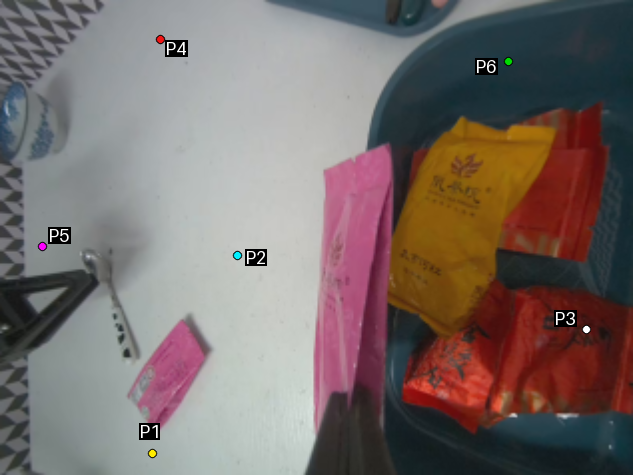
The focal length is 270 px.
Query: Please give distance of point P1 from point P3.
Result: 42.6 cm.
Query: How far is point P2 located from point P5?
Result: 44.8 cm.
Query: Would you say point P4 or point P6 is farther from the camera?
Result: Point P4.
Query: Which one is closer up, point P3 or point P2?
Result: Point P3.
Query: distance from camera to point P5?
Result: 47.2 cm.
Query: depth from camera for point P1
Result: 31.6 cm.
